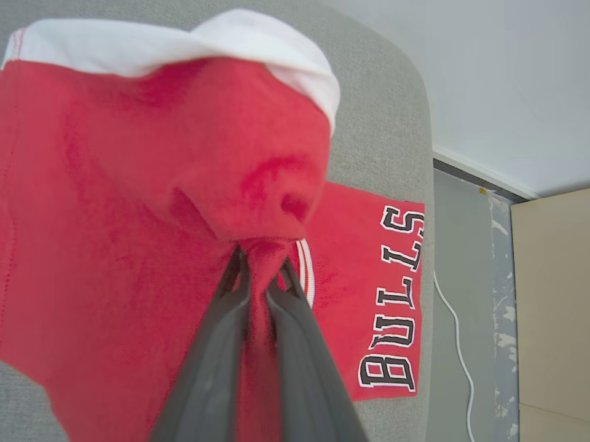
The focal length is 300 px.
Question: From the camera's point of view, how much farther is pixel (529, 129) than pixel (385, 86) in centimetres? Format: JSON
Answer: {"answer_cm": 30.0}

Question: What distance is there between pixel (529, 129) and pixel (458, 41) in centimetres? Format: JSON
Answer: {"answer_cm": 29.8}

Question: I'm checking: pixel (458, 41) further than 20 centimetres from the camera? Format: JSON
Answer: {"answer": true}

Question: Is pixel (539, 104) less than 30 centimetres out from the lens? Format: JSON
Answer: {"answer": false}

